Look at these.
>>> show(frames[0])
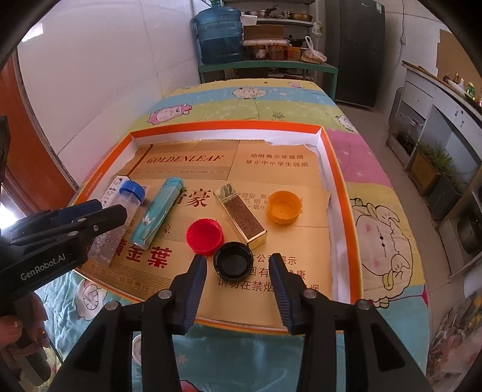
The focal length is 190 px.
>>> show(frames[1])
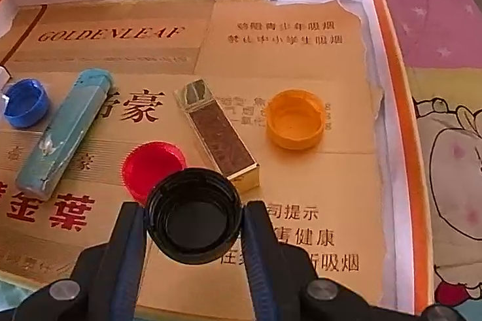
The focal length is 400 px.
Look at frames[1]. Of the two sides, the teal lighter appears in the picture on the left.
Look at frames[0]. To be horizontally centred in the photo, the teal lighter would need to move right.
